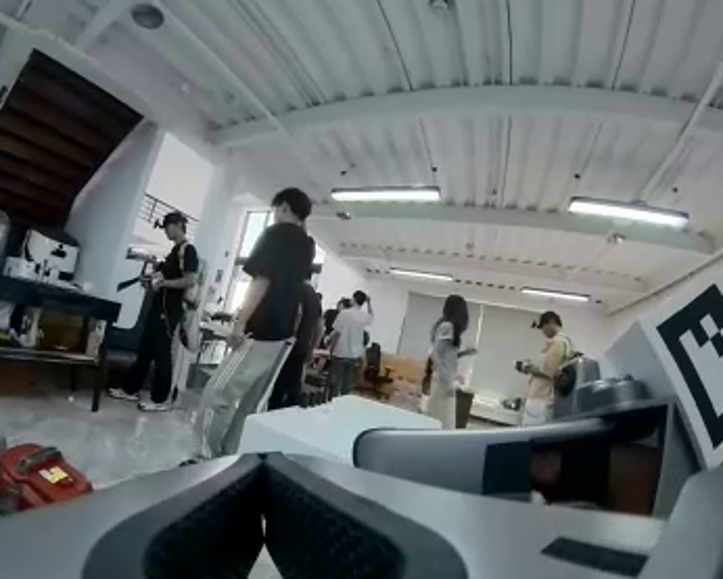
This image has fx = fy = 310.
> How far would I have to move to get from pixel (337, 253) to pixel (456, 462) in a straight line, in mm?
about 5277 millimetres
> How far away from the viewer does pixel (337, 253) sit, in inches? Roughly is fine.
about 210 inches
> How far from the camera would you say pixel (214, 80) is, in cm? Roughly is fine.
about 226 centimetres
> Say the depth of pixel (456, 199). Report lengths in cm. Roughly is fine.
about 394 centimetres
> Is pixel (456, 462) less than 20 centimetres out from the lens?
yes
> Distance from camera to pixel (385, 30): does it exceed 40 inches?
yes
